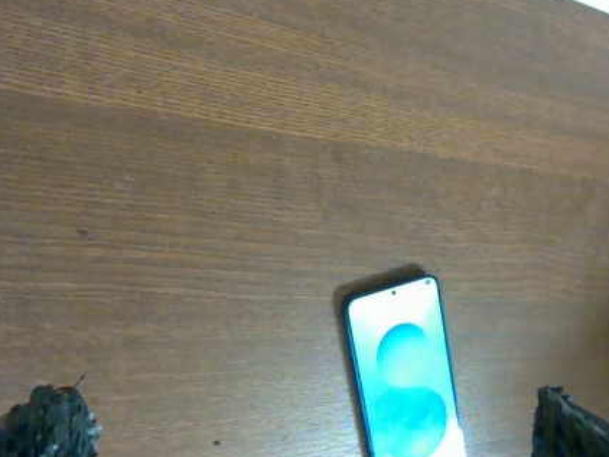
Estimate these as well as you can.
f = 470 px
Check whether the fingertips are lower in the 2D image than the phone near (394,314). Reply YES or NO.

YES.

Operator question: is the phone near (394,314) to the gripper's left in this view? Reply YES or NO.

NO.

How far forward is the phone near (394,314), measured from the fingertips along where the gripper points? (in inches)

7.7

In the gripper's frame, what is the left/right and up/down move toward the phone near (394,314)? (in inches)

right by 2.0; down by 4.2

